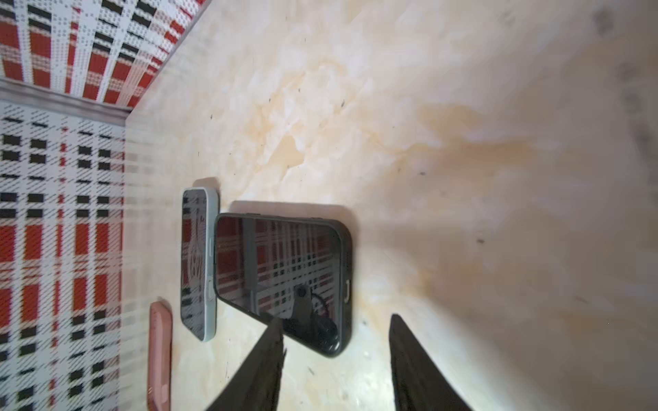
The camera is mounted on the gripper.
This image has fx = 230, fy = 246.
lateral correction for the dark case @ column 281, row 271	left
jaw tips to the dark case @ column 281, row 271 forward along the tool axis	2.4 inches
